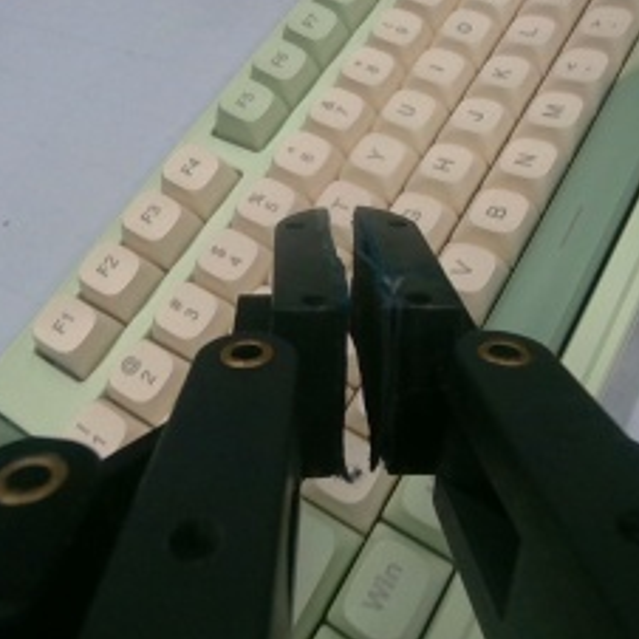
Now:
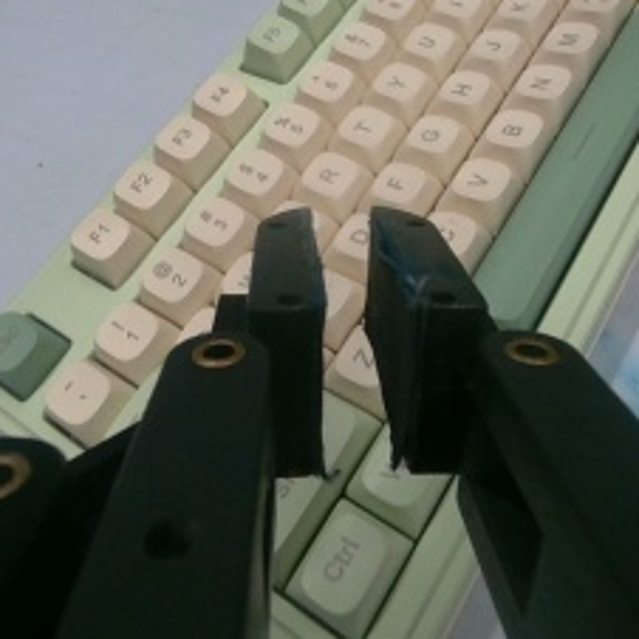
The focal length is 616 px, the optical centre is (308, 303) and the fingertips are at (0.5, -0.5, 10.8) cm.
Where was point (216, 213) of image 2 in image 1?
[187, 301]
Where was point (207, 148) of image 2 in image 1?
[177, 227]
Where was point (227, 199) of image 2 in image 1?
[198, 285]
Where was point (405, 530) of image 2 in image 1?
out of view
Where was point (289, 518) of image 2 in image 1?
out of view
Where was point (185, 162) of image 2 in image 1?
[153, 243]
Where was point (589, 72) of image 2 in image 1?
[574, 146]
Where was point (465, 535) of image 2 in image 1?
out of view
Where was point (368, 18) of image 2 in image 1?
[345, 82]
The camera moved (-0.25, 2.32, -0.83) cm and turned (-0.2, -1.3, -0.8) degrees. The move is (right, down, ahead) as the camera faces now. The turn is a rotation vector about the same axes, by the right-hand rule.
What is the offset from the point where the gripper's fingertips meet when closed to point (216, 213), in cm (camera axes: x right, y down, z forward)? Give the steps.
Match in image 1: (187, 301)
Lens distortion: small
Without the rotation = (187, 301) rotated by (0.2, 1.3, 0.8) degrees = (202, 297)
Shift in y = 297 - 213 = 84 px
Pixels from centre = 297 - 303 = -6 px
Depth = (focal length * move down - pixels from centre * move ahead) / shift = (616 * 2.32 - (-6) * (-0.83)) / 84 = (1429.12 - 4.98) / 84 = 1424.14 / 84 = 17.0 cm
Right of the camera = (x - centre x) * depth / focal length = (216 - 308) * 17.0 / 616 = -2.5 cm
Down from the camera = (y - centre y) * depth / focal length = (213 - 303) * 17.0 / 616 = -2.5 cm
Offset = (right, down, depth) - fingertips = (-2.5, -2.5, 17.0) - (0.5, -0.5, 10.8) = (-3.0, -2.0, 6.2) cm
Between the fingers? no
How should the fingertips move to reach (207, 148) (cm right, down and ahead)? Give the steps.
Match in image 1: (177, 227)
Lens distortion: small
Without the rotation = (177, 227) rotated by (0.2, 1.3, 0.8) degrees = (193, 223)
Shift in y = 223 - 148 = 75 px
Pixels from centre = 223 - 303 = -80 px
Depth = (focal length * move down - pixels from centre * move ahead) / shift = (616 * 2.32 - (-80) * (-0.83)) / 75 = (1429.12 - 66.4) / 75 = 1362.72 / 75 = 18.2 cm
Right of the camera = (x - centre x) * depth / focal length = (207 - 308) * 18.2 / 616 = -3.0 cm
Down from the camera = (y - centre y) * depth / focal length = (148 - 303) * 18.2 / 616 = -4.6 cm
Offset = (right, down, depth) - fingertips = (-3.0, -4.6, 18.2) - (0.5, -0.5, 10.8) = (-3.5, -4.1, 7.4) cm
Between the fingers? no
